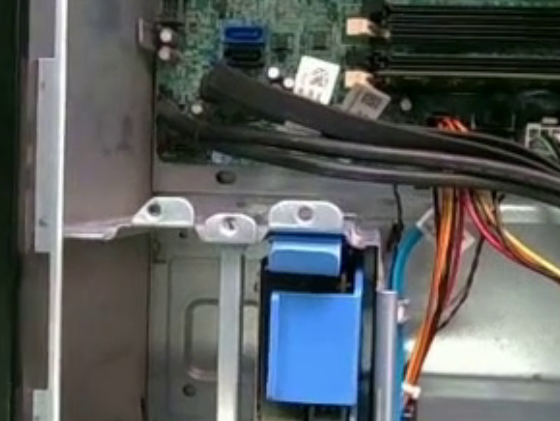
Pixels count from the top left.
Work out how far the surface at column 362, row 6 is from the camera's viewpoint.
29.7cm.
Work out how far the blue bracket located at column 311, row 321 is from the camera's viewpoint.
18.1cm.
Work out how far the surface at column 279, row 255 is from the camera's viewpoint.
17.7cm.
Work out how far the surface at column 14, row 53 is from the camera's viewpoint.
17.1cm.
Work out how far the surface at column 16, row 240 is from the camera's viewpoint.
17.3cm.
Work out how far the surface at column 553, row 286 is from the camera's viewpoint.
32.7cm.
